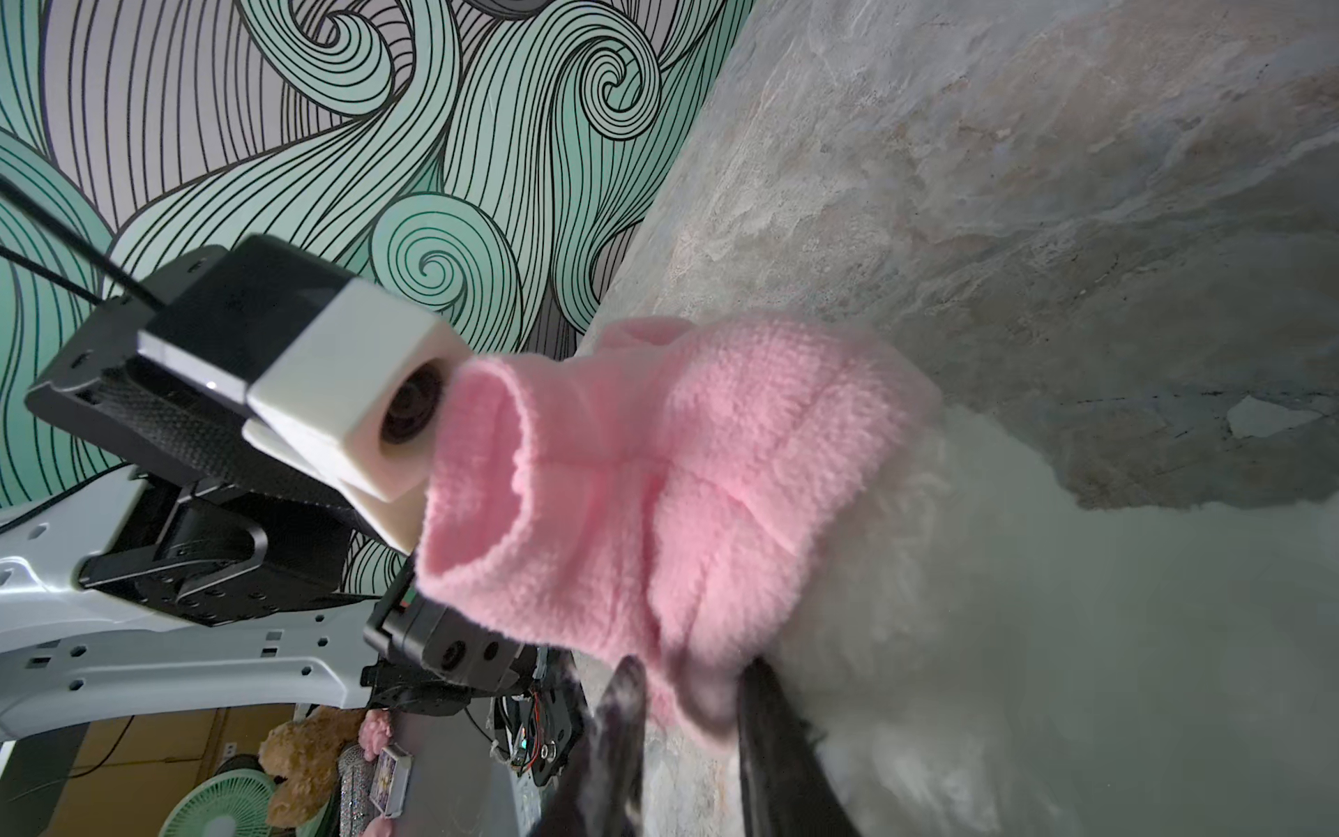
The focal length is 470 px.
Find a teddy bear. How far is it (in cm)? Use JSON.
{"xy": [300, 751], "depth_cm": 63.8}
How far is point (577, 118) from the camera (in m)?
0.567
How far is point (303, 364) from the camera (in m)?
0.086
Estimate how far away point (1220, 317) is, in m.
0.188
